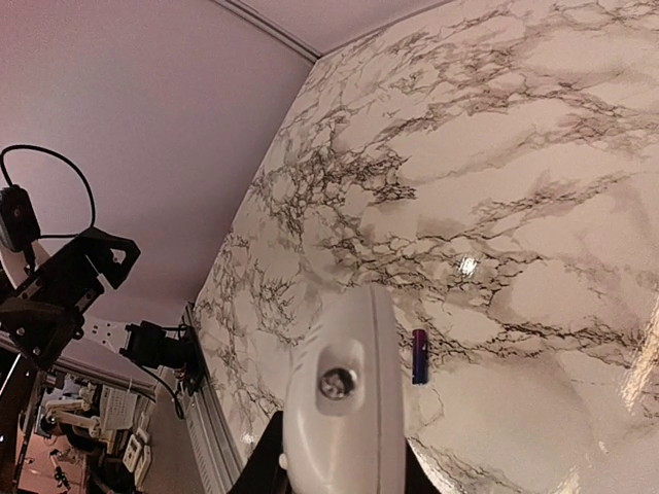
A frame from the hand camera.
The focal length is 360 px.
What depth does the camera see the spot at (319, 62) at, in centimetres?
78.9 centimetres.
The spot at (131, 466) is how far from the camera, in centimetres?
73.8 centimetres.
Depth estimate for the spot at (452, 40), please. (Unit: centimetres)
37.9 centimetres.
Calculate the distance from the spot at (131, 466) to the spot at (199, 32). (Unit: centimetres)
115.1 centimetres.
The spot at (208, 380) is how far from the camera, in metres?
0.582 metres.
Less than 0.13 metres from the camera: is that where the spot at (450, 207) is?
Nope.
